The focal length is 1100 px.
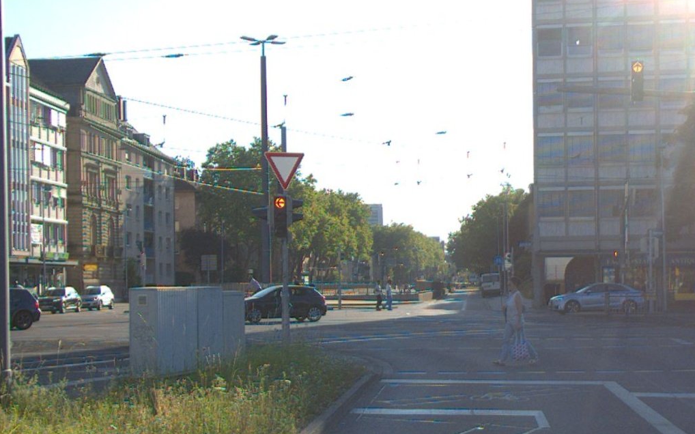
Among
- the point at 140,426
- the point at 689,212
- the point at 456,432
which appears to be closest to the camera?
the point at 140,426

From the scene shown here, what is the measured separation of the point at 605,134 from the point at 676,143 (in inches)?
256

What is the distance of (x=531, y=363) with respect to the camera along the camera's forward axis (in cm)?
2036

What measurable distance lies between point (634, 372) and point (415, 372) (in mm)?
3800

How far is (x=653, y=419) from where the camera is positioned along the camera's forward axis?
12.2 metres

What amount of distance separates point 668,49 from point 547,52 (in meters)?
7.04

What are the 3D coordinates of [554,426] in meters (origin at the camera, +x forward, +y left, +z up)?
(11.83, -2.25, -2.18)

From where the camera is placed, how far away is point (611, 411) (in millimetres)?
13034

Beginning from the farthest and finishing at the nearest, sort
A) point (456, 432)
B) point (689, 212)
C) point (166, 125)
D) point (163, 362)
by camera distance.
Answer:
point (689, 212) → point (166, 125) → point (163, 362) → point (456, 432)

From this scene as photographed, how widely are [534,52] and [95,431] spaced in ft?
193

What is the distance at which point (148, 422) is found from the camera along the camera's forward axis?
385 inches

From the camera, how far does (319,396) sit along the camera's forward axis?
493 inches

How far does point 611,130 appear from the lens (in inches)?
2544

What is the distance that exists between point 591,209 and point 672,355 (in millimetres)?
43084

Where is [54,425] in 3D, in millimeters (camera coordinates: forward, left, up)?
(10812, 2814, -1917)

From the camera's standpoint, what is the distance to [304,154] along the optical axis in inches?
900

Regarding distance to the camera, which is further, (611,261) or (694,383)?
(611,261)

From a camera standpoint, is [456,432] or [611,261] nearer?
[456,432]

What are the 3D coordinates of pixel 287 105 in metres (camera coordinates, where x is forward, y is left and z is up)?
(28.51, 1.52, 2.71)

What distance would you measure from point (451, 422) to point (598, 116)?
55.1 m

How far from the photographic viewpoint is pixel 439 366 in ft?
66.4

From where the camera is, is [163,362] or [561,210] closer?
[163,362]

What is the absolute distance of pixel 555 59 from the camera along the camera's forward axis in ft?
215
